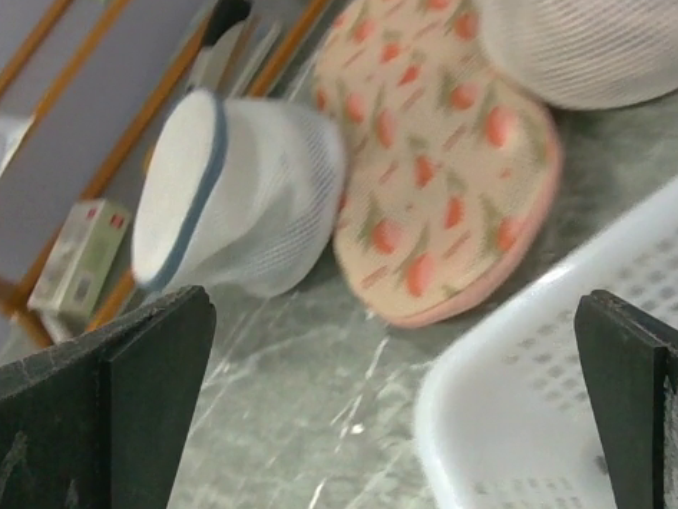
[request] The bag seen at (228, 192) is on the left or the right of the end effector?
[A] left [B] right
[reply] A
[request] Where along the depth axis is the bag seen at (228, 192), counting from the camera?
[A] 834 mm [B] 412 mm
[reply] B
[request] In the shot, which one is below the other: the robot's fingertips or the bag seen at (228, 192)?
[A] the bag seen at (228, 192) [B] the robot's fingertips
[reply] B
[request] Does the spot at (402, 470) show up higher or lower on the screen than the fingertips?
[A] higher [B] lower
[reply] B
